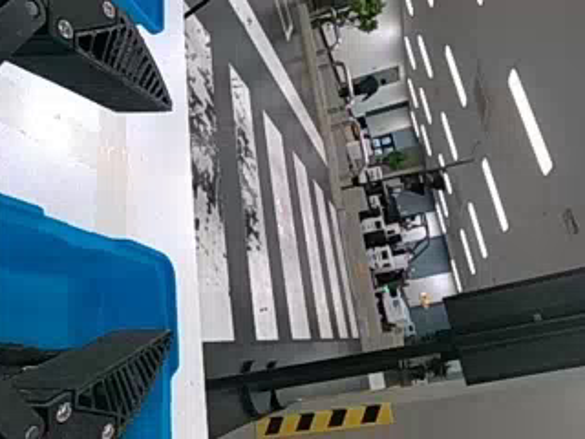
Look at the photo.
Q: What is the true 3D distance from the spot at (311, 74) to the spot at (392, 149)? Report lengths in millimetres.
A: 2203 millimetres.
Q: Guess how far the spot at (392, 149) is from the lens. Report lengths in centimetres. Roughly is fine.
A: 803 centimetres.
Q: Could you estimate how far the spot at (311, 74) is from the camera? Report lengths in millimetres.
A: 7417 millimetres.
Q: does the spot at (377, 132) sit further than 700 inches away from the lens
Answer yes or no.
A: No.
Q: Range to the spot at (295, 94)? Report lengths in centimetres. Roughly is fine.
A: 584 centimetres.
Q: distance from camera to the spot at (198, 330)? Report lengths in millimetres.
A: 593 millimetres.
